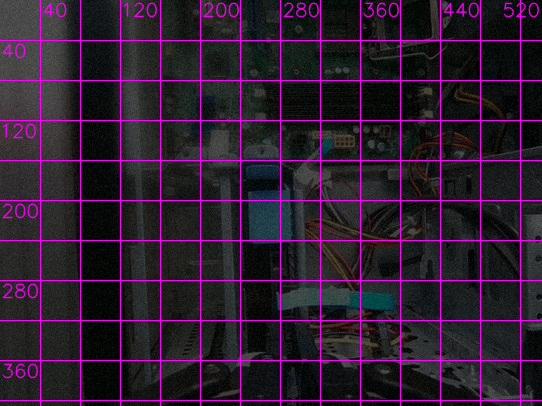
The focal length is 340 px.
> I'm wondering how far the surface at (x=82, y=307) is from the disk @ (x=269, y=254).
0.087 m
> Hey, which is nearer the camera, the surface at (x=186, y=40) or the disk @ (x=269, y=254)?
The disk @ (x=269, y=254)
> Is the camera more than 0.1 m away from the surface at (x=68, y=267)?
Yes
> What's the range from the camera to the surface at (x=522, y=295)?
0.175 m
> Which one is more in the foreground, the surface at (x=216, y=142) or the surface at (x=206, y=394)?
The surface at (x=206, y=394)
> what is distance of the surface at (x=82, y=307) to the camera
0.143 m
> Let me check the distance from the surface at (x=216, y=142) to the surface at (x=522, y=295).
0.209 m
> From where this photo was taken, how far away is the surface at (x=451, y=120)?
0.327 m
